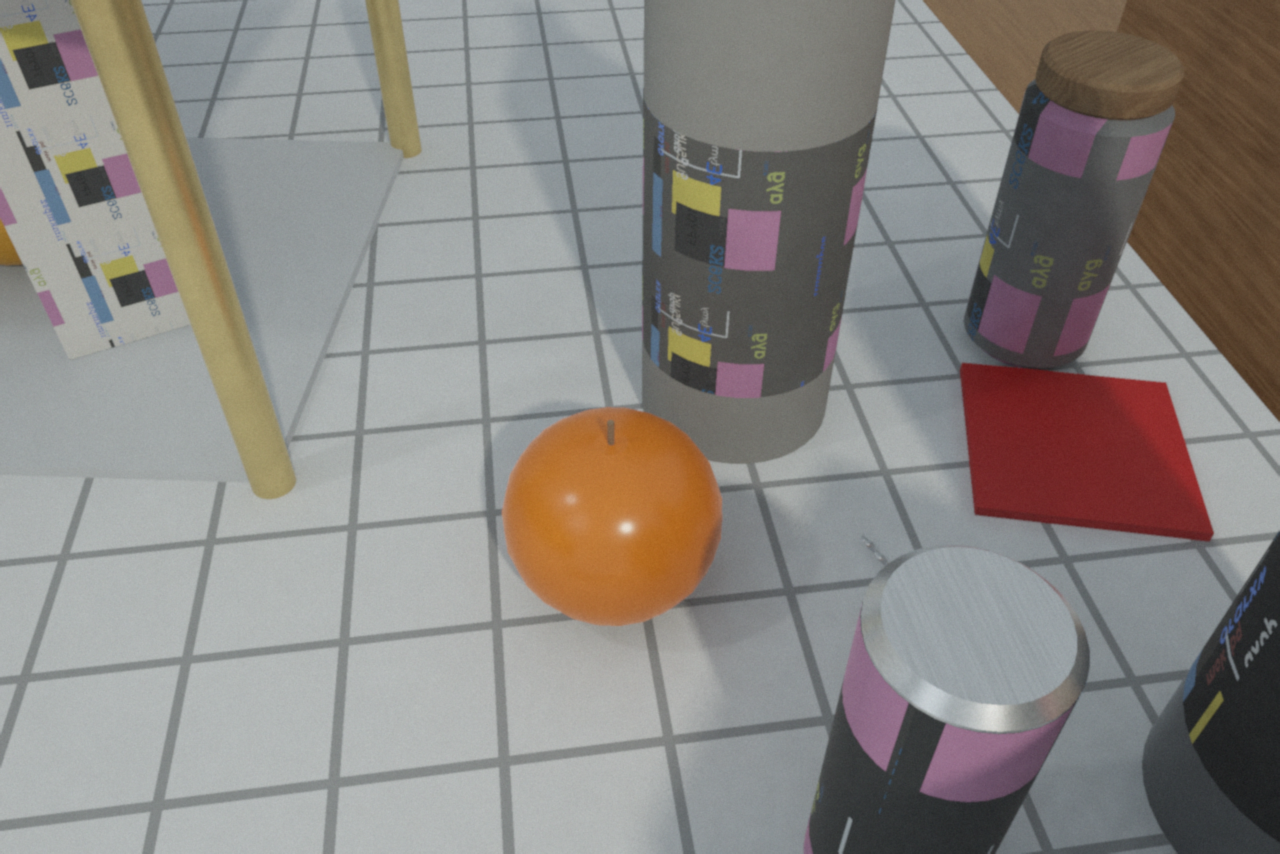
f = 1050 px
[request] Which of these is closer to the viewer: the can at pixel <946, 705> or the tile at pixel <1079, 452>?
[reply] can
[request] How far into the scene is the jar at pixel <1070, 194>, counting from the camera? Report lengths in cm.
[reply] 44.6
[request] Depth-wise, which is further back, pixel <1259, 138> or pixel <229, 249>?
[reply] pixel <1259, 138>
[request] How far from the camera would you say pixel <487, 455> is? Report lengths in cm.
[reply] 47.4
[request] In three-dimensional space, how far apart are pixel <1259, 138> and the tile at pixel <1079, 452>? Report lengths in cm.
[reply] 64.8
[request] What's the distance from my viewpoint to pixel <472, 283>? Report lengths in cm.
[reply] 56.9
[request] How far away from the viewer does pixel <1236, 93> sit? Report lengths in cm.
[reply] 96.1
